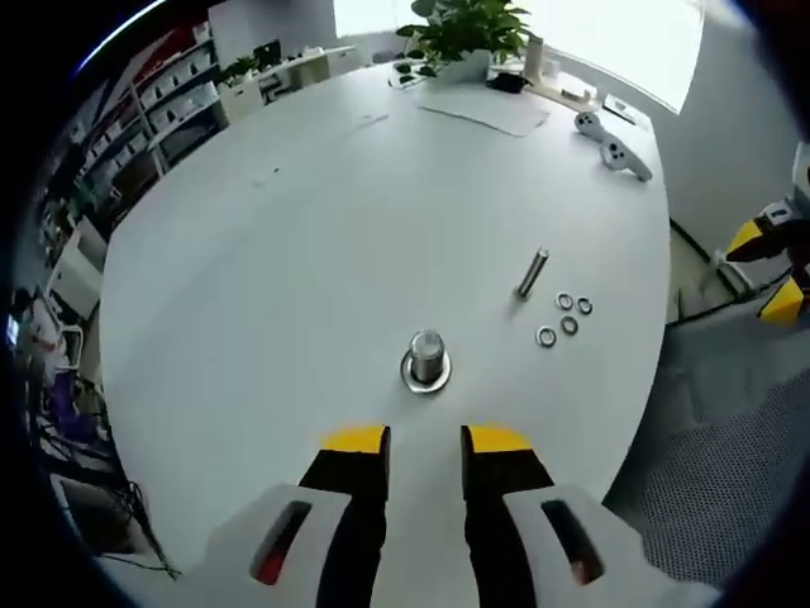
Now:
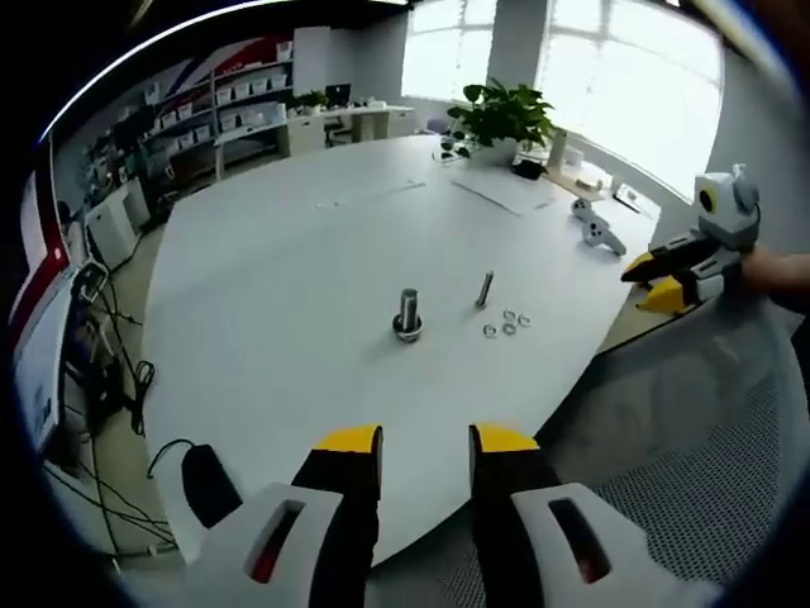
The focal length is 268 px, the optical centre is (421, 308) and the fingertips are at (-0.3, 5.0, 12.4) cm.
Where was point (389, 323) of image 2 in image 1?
[396, 370]
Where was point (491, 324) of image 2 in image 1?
[547, 325]
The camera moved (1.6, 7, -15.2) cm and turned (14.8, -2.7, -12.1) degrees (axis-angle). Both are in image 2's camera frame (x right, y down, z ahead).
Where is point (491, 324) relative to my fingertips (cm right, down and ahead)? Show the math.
In image 1: (547, 325)
Lens distortion: small
Without the rotation = (547, 325) rotated by (-14.8, 2.7, 12.1) degrees = (557, 429)
Parallax in y = 429 - 324 = 105 px
Pixels from centre = 429 - 308 = 121 px
Depth = (focal length * move down - pixels from centre * move ahead) / parallax = (268 * 7 - 121 * (-15.2)) / 105 = (1876 - (-1839.2)) / 105 = 3715.2 / 105 = 35.4 cm
Right of the camera ~ 9.5 cm
Down from the camera ~ 2.3 cm
From the fingertips = (right, down, depth) - fingertips = (9.5, 2.3, 35.4) - (-0.3, 5.0, 12.4) = (9.8, -2.7, 23.0) cm
Between the fingers? no
